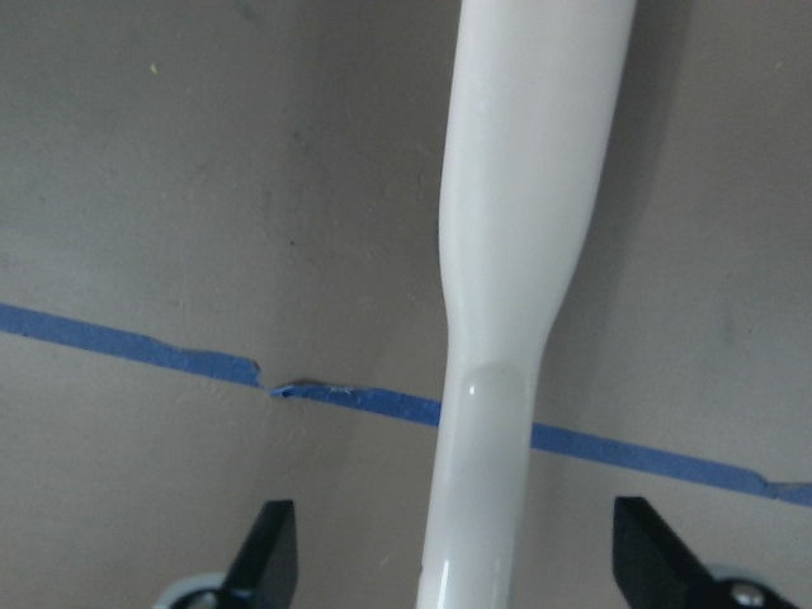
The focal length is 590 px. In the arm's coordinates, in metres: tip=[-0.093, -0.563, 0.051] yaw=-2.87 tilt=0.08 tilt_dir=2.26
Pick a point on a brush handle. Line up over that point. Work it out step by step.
Brush handle: pixel (539, 62)
Spot straight below the gripper: (452, 518)
Gap right in the picture ≈ 0.021 m
Gap up in the picture ≈ 0.115 m
Picture right, in the arm's axes = (cos(yaw), sin(yaw)) = (cos(-2.87), sin(-2.87)) = (-0.963, -0.268)
Picture up, in the arm's axes = (-sin(yaw), cos(yaw)) = (0.268, -0.963)
Move = gap right × picture right + gap up × picture up = 0.021 × (-0.963, -0.268) + 0.115 × (0.268, -0.963) = (0.011, -0.116) m
Goal = tip + move = (-0.093, -0.563) + (0.011, -0.116) = (-0.082, -0.679) m
Distance to move = √(0.011² + (-0.116)²) = 0.117 m
Already lined up (within 0.02 m)? 0.117 ≥ 0.02, so no
